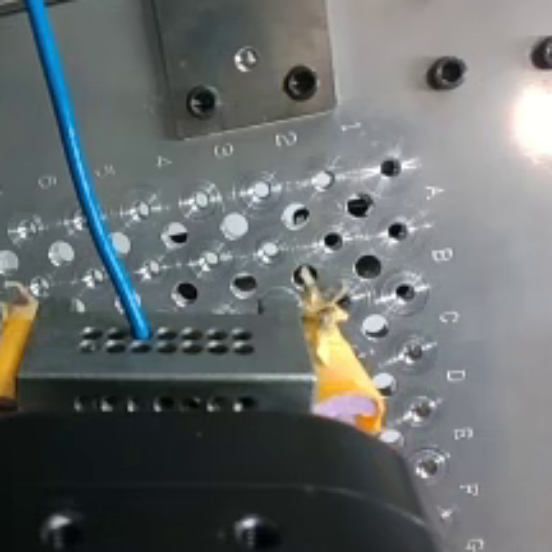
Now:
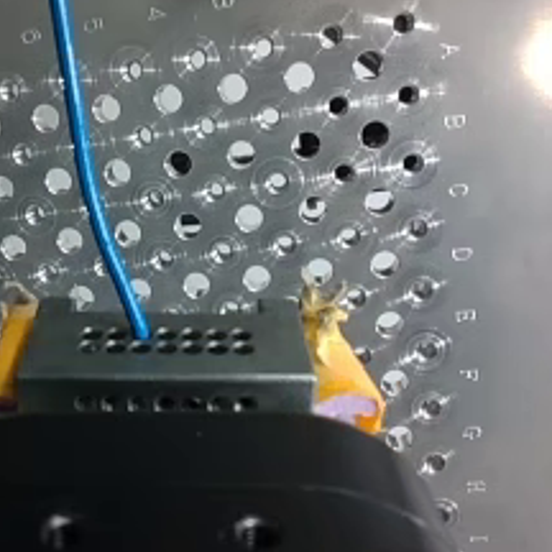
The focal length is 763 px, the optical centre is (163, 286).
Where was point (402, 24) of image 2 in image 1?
[389, 168]
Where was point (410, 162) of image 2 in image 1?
[402, 291]
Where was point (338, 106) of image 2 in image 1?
[332, 241]
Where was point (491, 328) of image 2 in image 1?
[488, 445]
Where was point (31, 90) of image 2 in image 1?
[48, 228]
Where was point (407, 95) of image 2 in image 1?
[396, 232]
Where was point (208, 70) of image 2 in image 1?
[211, 210]
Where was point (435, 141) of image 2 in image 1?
[425, 272]
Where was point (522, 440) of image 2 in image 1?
out of view
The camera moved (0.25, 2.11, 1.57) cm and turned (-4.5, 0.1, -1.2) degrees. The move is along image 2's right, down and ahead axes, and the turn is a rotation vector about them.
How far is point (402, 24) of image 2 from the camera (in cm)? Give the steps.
Same point in image 1: (389, 168)
Lens distortion: small
With the camera's turn undone = (389, 168) rotated by (4.5, -0.1, 1.2) degrees = (394, 111)
Disparity in y = 111 - 24 = 87 px
Pixels from centre = 111 - 286 = -175 px
Depth = (focal length · move down - pixels from centre · move ahead) / disparity = (763 · 2.11 - (-175) · 1.57) / 87 = (1609.93 - (-274.75)) / 87 = 1884.68 / 87 = 21.7 cm
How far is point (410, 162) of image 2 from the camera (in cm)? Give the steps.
Same point in image 1: (402, 291)
Lens distortion: small
With the camera's turn undone = (402, 291) rotated by (4.5, -0.1, 1.2) degrees = (402, 236)
Disparity in y = 236 - 162 = 74 px
Pixels from centre = 236 - 286 = -50 px
Depth = (focal length · move down - pixels from centre · move ahead) / disparity = (763 · 2.11 - (-50) · 1.57) / 74 = (1609.93 - (-78.5)) / 74 = 1688.43 / 74 = 22.8 cm
